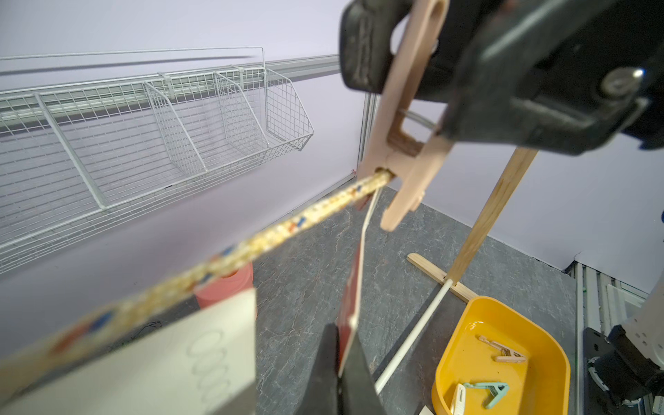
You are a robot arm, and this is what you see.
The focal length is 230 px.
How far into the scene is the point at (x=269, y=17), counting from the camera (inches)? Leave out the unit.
18.3

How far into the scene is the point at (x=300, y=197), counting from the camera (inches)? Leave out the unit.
30.5

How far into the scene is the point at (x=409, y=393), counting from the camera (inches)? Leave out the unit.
15.8

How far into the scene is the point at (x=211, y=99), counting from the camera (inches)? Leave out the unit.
18.1

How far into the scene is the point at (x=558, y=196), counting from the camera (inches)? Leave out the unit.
24.0

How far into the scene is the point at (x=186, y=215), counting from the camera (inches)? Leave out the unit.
20.4

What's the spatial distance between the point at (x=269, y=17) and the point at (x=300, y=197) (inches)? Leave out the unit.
17.8

